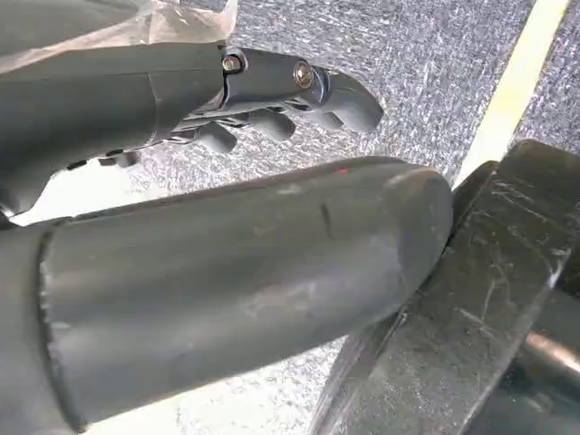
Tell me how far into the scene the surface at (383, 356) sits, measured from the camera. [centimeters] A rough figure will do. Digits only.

6

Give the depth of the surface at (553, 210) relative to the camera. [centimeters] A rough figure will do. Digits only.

7

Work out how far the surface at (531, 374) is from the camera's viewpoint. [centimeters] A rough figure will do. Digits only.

7

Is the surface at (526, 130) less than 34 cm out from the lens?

nope

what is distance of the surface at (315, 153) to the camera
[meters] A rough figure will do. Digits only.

0.69

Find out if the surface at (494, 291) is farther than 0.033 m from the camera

yep

